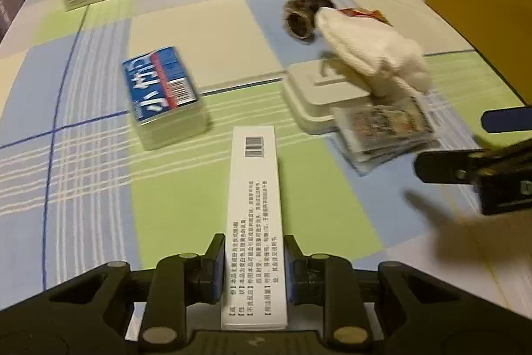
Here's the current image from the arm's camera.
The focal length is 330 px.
From the lens, the long white box at column 253, row 304 is about five inches away.
distance from the long white box at column 253, row 304 to the blue-topped small box at column 168, row 108 is roughly six inches
The real-world width of the blue-topped small box at column 168, row 108 is close to two inches.
